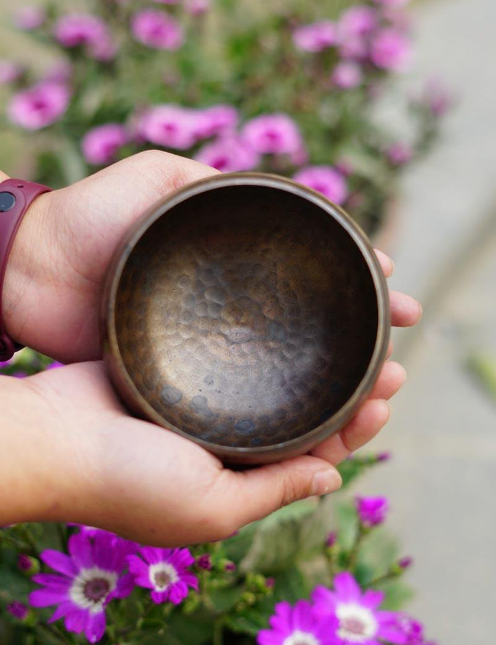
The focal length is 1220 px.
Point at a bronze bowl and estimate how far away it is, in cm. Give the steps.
Location: (247, 317)
Edge pixels: (128, 234), (362, 400)
Size in pixels = sqrt((362 - 128)^2 + (400 - 234)^2) = 287 px
True size ≈ 14.0 cm
Distance = focal length * true size / size in pixels = 1220 * 14.0 / 287 = 59.5 cm
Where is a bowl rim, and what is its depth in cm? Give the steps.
Location: (180, 198)
Edge pixels: (126, 236), (366, 397)
Size in pixels = sqrt((366 - 126)^2 + (397 - 236)^2) = 289 px
True size ≈ 13.2 cm
Distance = focal length * true size / size in pixels = 1220 * 13.2 / 289 = 55.7 cm
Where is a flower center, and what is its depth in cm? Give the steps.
Location: (93, 588)
Edge pixels: (75, 603), (114, 571)
Size in pixels = sqrt((114 - 75)^2 + (603 - 571)^2) = 50 px
True size ≈ 2.3 cm
Distance = focal length * true size / size in pixels = 1220 * 2.3 / 50 = 56.1 cm
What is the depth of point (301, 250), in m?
0.604
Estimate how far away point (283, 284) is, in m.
0.611
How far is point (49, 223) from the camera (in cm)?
67.0
